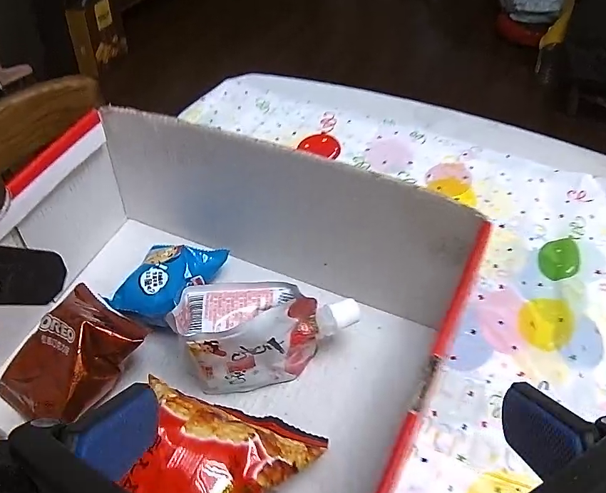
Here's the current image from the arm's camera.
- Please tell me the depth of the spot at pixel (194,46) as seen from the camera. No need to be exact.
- 2.22 metres
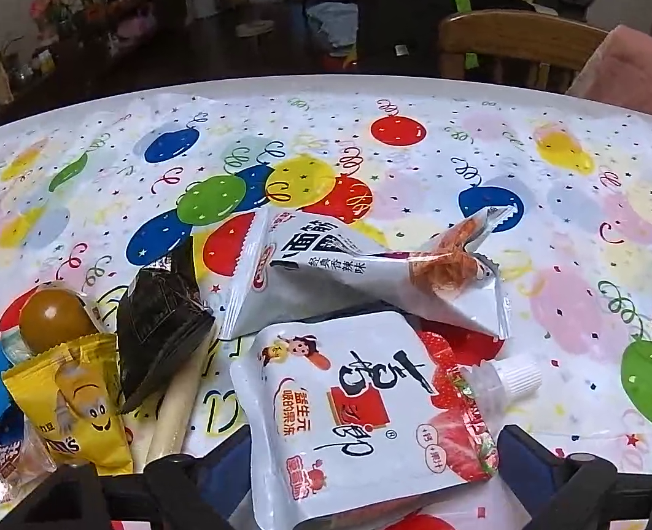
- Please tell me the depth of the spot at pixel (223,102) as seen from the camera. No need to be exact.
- 0.40 metres
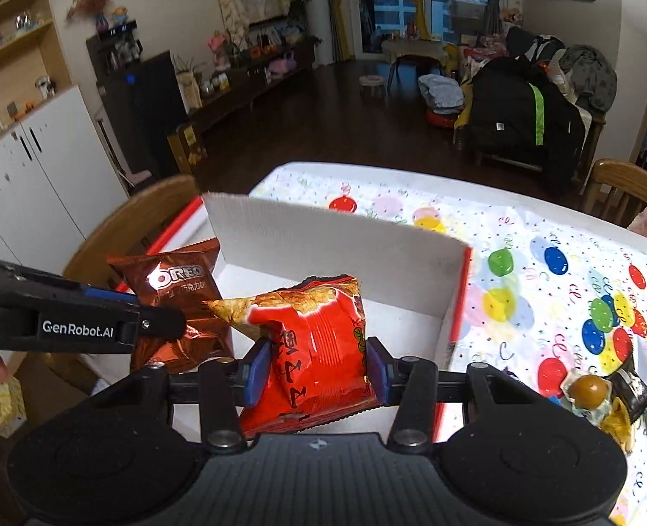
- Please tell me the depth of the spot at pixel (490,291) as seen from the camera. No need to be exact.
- 0.33 metres
